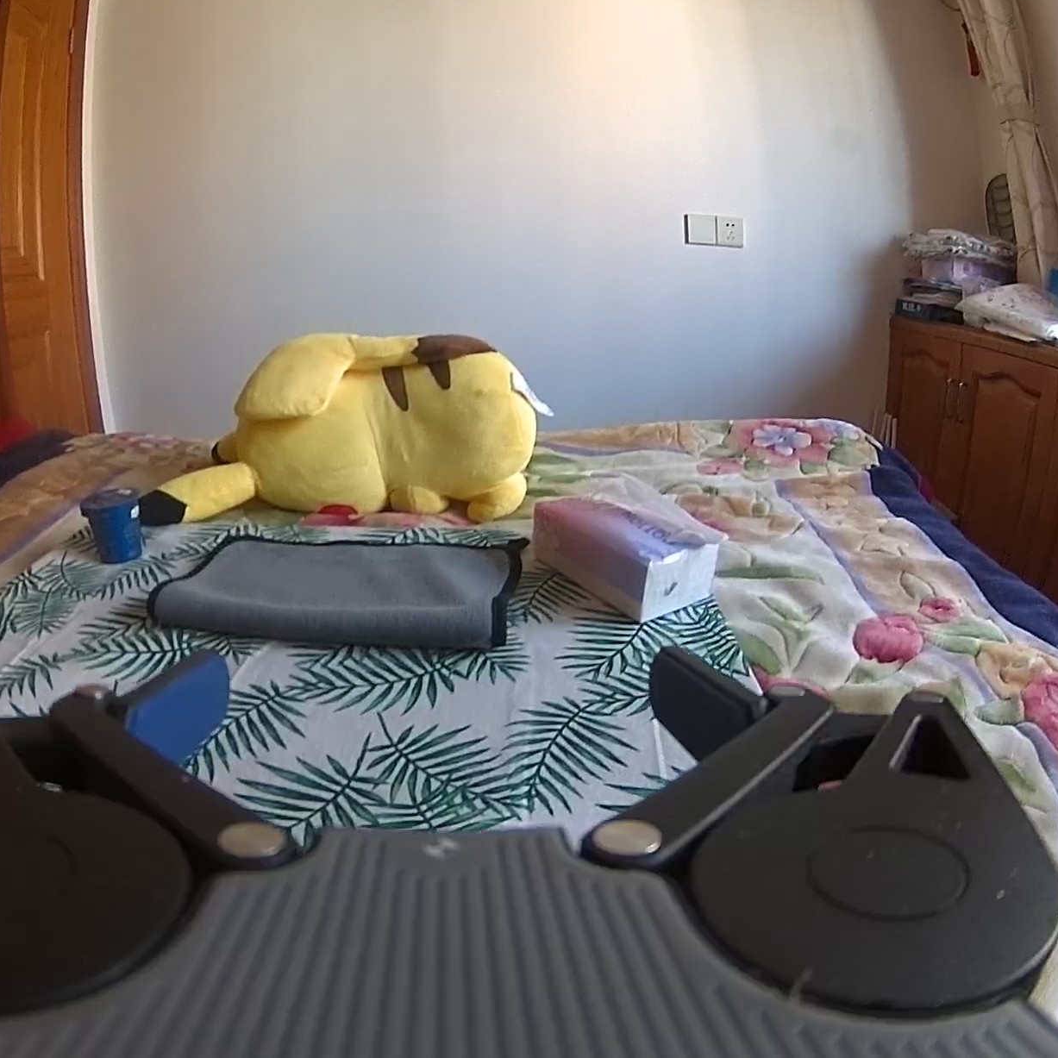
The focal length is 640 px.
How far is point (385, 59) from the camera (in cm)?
147.4
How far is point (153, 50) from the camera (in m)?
1.51
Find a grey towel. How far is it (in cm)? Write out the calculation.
Position in the image: (341, 592)
Opposite edges: (154, 590), (510, 595)
Size in pixels = √((510 − 154)² + (595 − 590)²) = 356 px
Physical size ≈ 29.2 cm
Distance from the camera = focal length × physical size / size in pixels = 640 × 29.2 / 356 = 52.5 cm
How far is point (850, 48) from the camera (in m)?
1.23
